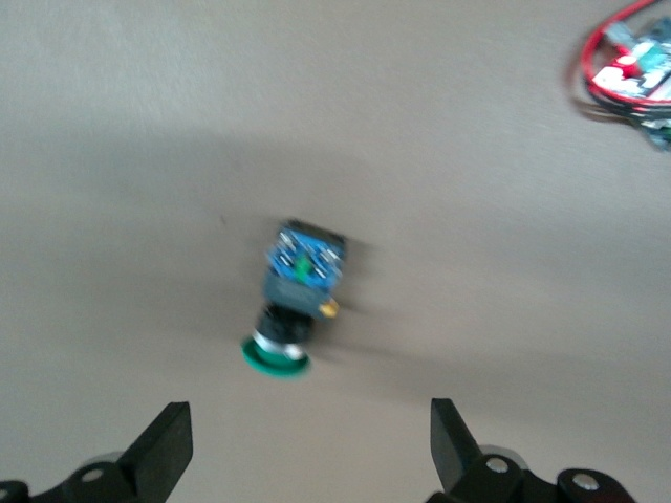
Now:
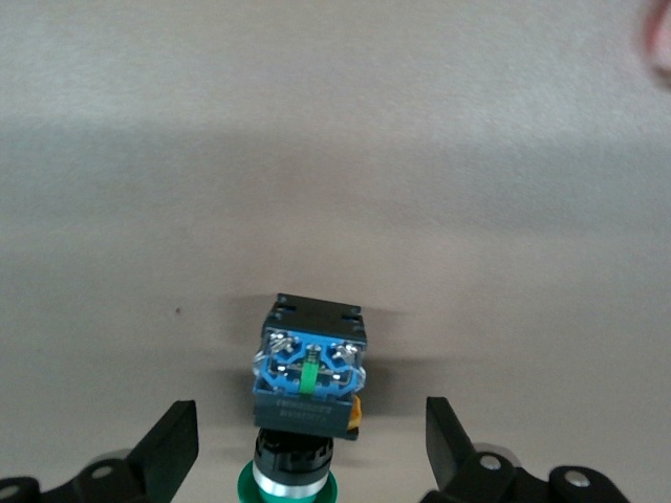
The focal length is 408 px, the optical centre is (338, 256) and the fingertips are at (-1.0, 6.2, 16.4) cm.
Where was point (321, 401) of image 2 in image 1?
[308, 287]
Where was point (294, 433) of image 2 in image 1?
[287, 308]
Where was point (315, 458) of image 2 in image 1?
[296, 326]
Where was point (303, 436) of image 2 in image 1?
[293, 312]
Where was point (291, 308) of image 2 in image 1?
[300, 225]
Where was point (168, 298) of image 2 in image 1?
[216, 208]
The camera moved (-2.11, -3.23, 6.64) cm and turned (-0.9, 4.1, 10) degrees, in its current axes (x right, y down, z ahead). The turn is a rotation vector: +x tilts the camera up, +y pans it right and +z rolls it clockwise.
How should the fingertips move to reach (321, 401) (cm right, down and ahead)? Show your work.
Match in image 1: (308, 287)
Lens distortion: small
Without the rotation = (308, 287) rotated by (0.9, -4.1, -10) degrees = (284, 288)
Parallax in y = 288 - 401 = -113 px
Pixels from centre = 288 - 256 = 32 px
Depth = (focal length * move down - pixels from centre * move ahead) / parallax = (408 * (-3.23) - 32 * 6.64) / (-113) = (-1317.84 - 212.48) / (-113) = -1530.32 / (-113) = 13.5 cm
Right of the camera = (x - centre x) * depth / focal length = (321 - 338) * 13.5 / 408 = -0.6 cm
Down from the camera = (y - centre y) * depth / focal length = (401 - 256) * 13.5 / 408 = 4.8 cm
Offset = (right, down, depth) - fingertips = (-0.6, 4.8, 13.5) - (-1.0, 6.2, 16.4) = (0.4, -1.4, -2.9) cm
Would the fingertips close on that exact spot? maybe
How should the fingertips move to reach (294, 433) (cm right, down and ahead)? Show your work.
Match in image 1: (287, 308)
Lens distortion: small
Without the rotation = (287, 308) rotated by (0.9, -4.1, -10) degrees = (267, 313)
Parallax in y = 313 - 433 = -120 px
Pixels from centre = 313 - 256 = 57 px
Depth = (focal length * move down - pixels from centre * move ahead) / parallax = (408 * (-3.23) - 57 * 6.64) / (-120) = (-1317.84 - 378.48) / (-120) = -1696.32 / (-120) = 14.1 cm
Right of the camera = (x - centre x) * depth / focal length = (294 - 338) * 14.1 / 408 = -1.5 cm
Down from the camera = (y - centre y) * depth / focal length = (433 - 256) * 14.1 / 408 = 6.1 cm
Offset = (right, down, depth) - fingertips = (-1.5, 6.1, 14.1) - (-1.0, 6.2, 16.4) = (-0.5, -0.1, -2.3) cm
Would the fingertips close on that exact spot? yes
